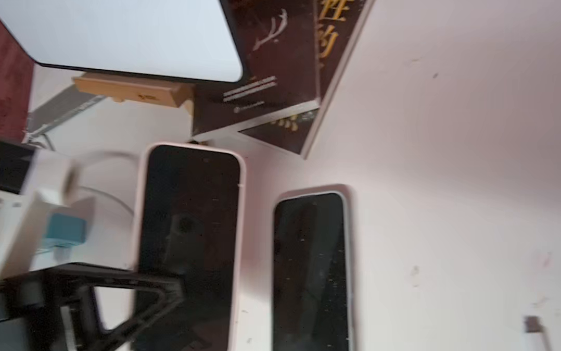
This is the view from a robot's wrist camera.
depth reading for the spot at (52, 78): 59.7 cm
the spot at (187, 97) camera range: 39.2 cm
range offset the spot at (49, 90) behind the spot at (512, 265): 35.0 cm
range to the spot at (176, 222): 25.2 cm
